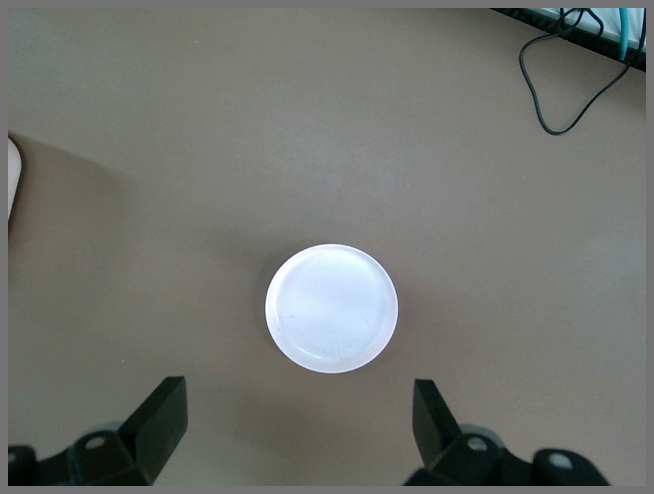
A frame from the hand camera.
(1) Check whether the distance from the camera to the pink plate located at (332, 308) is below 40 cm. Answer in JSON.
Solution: {"answer": false}
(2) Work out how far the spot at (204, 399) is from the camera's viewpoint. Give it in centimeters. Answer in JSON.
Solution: {"answer_cm": 58}
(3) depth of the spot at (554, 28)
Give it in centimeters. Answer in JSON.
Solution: {"answer_cm": 51}
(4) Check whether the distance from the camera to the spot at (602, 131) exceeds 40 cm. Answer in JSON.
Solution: {"answer": true}
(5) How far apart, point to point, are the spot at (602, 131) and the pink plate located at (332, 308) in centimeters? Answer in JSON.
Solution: {"answer_cm": 45}
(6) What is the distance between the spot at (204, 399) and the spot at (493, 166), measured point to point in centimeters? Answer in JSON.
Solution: {"answer_cm": 54}
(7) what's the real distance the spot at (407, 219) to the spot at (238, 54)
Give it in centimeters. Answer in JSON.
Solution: {"answer_cm": 32}
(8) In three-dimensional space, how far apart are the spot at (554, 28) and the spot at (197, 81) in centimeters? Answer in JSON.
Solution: {"answer_cm": 49}
